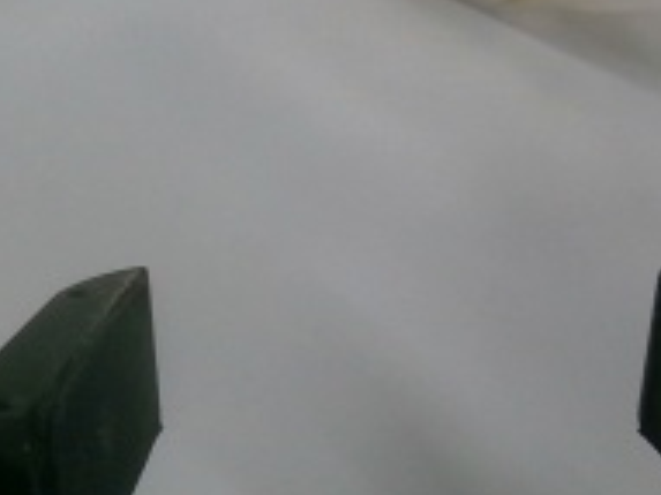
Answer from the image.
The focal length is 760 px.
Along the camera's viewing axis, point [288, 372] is 16.7 centimetres out.
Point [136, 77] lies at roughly 23.6 centimetres from the camera.
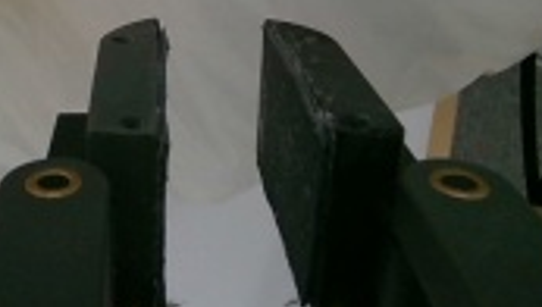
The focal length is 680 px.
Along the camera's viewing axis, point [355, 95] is 8.7 centimetres out.
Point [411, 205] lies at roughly 7.3 centimetres from the camera.
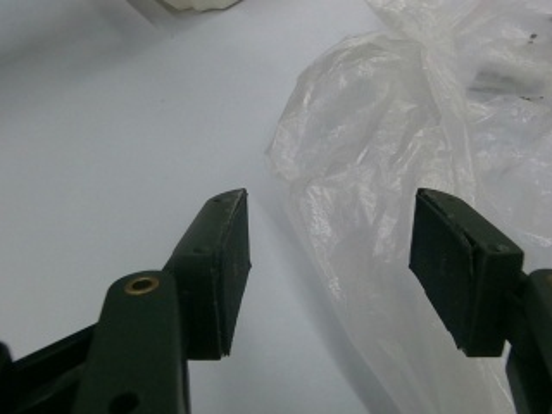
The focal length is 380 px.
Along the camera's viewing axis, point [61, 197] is 24.5 centimetres out.
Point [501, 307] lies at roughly 7.0 centimetres from the camera.
